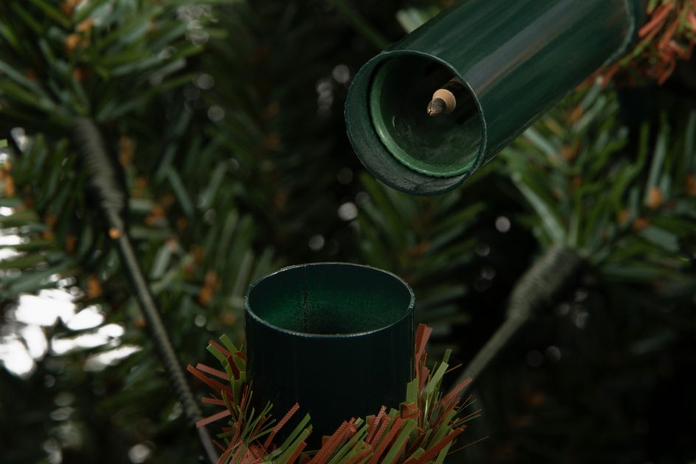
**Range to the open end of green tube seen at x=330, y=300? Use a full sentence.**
The open end of green tube seen at x=330, y=300 is at a depth of 274 millimeters.

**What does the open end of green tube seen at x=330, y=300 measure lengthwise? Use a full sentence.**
The object referred to as the open end of green tube seen at x=330, y=300 is roughly 32 millimeters long.

